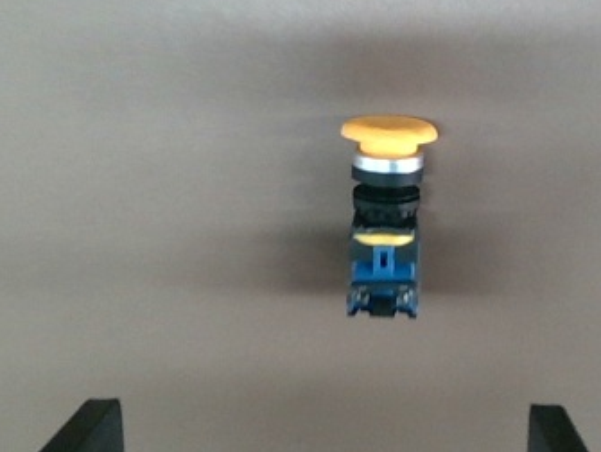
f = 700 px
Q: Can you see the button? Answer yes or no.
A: Yes.
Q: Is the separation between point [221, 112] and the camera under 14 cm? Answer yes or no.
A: No.
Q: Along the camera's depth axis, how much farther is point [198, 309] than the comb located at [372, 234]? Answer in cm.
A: Not in the image.
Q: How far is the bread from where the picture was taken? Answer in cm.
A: No bread in view.
